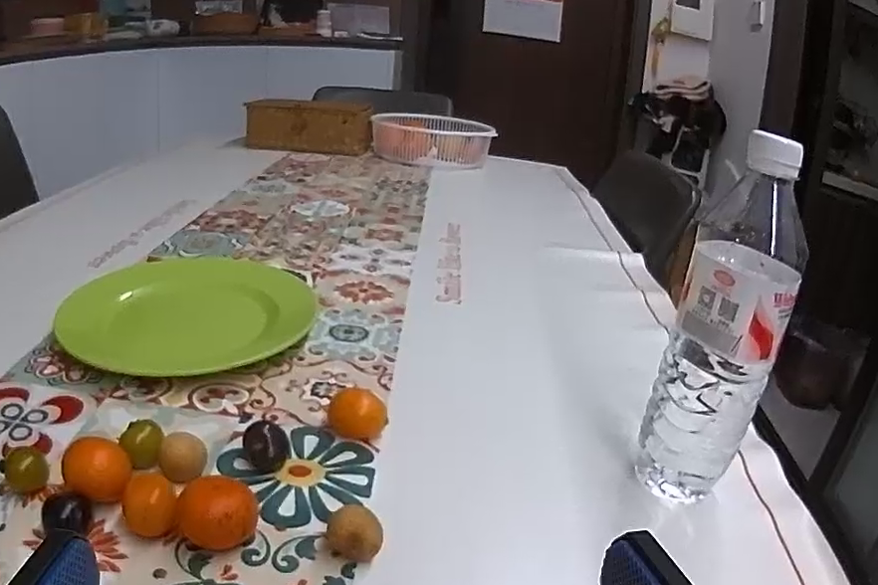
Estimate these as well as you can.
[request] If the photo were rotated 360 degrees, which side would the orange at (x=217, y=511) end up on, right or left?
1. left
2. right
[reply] 1. left
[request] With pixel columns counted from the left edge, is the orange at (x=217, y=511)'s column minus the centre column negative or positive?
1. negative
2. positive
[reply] 1. negative
